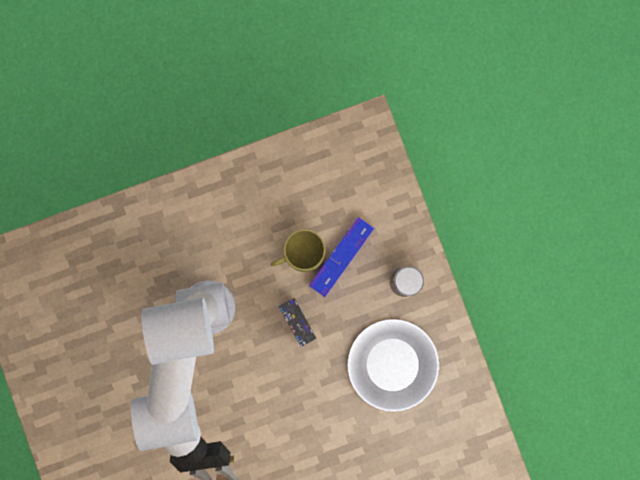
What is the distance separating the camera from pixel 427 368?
2425 mm

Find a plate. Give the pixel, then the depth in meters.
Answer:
(393, 365), 2.433 meters

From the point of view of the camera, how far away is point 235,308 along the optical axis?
7.965 feet

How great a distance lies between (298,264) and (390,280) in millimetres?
213

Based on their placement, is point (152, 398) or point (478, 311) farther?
point (478, 311)

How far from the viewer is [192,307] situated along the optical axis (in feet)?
5.64

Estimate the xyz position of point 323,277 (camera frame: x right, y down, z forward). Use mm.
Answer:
(8, 84, 2410)

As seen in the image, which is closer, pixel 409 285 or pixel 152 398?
pixel 152 398

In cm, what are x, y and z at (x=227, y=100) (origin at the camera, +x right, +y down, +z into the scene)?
(-29.5, -44.4, 340.8)

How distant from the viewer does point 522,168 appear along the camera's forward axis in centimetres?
341.2

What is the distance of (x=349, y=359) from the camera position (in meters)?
2.41

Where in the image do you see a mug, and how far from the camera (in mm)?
(303, 251), 2446 mm

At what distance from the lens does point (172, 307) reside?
1728mm

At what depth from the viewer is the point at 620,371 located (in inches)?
132.90

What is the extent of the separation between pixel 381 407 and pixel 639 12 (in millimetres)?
1768

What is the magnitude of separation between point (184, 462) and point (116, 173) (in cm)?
159.7

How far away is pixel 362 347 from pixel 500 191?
3.810 ft

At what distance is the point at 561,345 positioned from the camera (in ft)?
11.08

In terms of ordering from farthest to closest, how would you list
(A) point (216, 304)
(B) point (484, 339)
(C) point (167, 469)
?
(B) point (484, 339), (C) point (167, 469), (A) point (216, 304)
